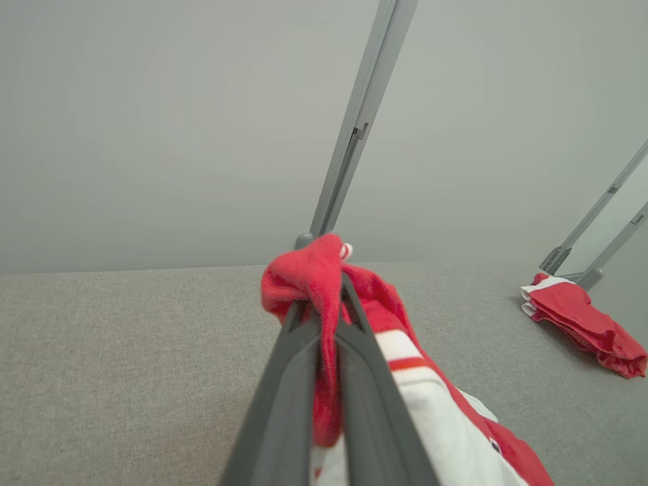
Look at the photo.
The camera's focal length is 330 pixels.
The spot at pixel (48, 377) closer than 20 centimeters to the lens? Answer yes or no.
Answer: No
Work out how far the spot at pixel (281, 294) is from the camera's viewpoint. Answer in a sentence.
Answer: From the lens, the spot at pixel (281, 294) is about 9.9 centimeters away.
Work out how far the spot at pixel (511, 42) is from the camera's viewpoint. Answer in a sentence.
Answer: In this image, the depth of the spot at pixel (511, 42) is roughly 67.1 centimeters.
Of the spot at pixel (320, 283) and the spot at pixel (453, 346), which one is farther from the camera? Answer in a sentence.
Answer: Given the spot at pixel (453, 346) and the spot at pixel (320, 283), the farther one from the lens is the spot at pixel (453, 346).
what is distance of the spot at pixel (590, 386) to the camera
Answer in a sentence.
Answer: Along the camera's viewing axis, the spot at pixel (590, 386) is 40.9 centimeters out.
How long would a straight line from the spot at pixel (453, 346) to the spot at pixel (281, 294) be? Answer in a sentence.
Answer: The distance separating the spot at pixel (453, 346) and the spot at pixel (281, 294) is roughly 35.9 centimeters.
